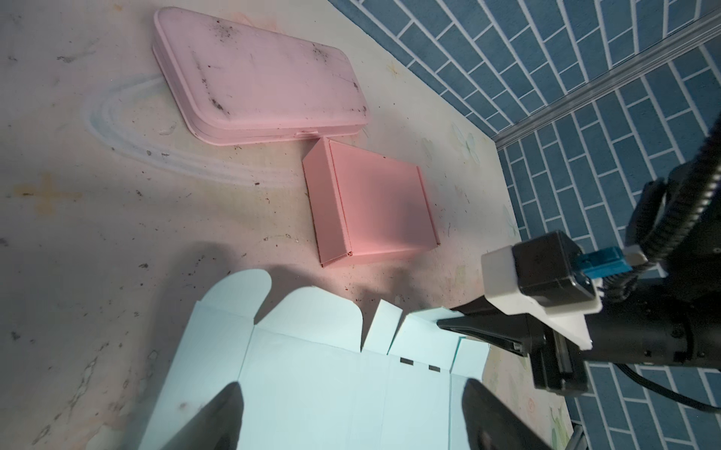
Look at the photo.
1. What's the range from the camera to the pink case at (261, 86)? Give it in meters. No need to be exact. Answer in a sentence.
Seen from the camera, the pink case at (261, 86) lies at a depth of 0.21 m.
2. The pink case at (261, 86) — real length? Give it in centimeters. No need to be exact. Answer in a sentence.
The maximum extent of the pink case at (261, 86) is roughly 20 cm.
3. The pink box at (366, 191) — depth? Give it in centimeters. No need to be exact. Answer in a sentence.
Measured from the camera, the pink box at (366, 191) is 25 cm away.
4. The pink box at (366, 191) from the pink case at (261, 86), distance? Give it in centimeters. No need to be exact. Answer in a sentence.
Between the pink box at (366, 191) and the pink case at (261, 86), the distance is 12 cm.
